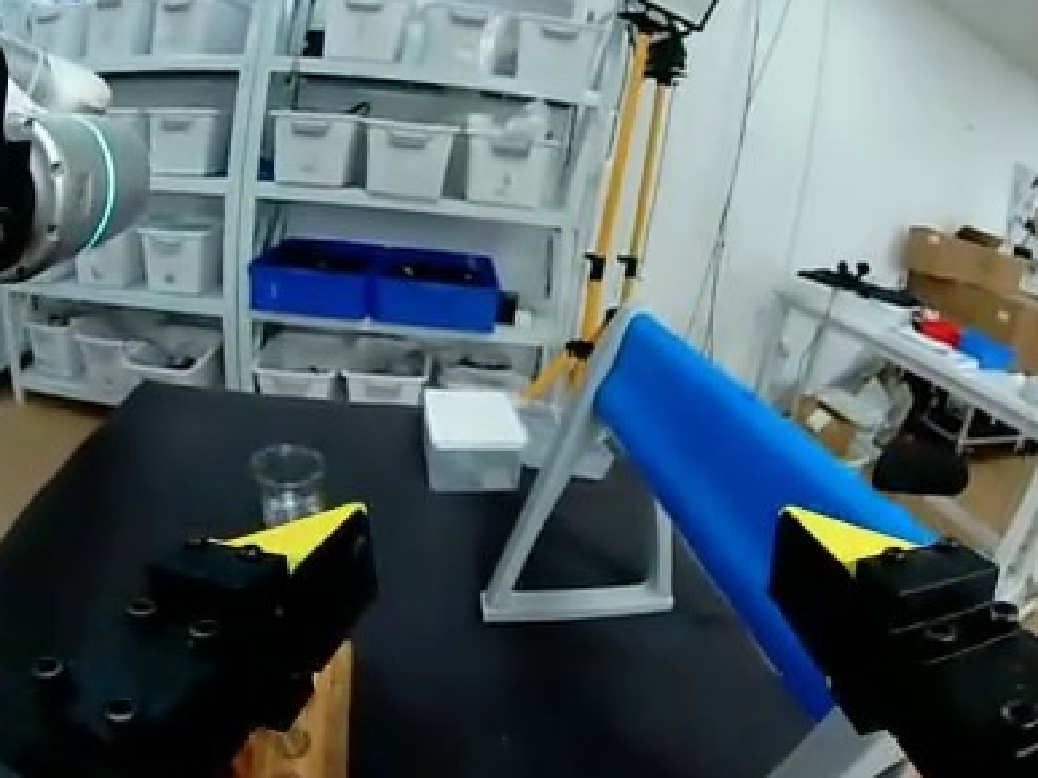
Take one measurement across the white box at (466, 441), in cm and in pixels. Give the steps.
True size ≈ 10.3 cm
Opposite edges: (427, 441), (524, 441)
Apparent size = 524 − 427 = 97 px
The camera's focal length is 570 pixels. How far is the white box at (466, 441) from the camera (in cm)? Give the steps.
Depth = focal length × true size ÷ apparent size = 570 × 10.3 ÷ 97 = 60.5 cm
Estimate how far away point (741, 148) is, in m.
2.553
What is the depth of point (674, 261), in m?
2.603
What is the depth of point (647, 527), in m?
0.570
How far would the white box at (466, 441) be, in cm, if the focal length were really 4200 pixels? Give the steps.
Depth = focal length × true size ÷ apparent size = 4200 × 10.3 ÷ 97 = 446.0 cm
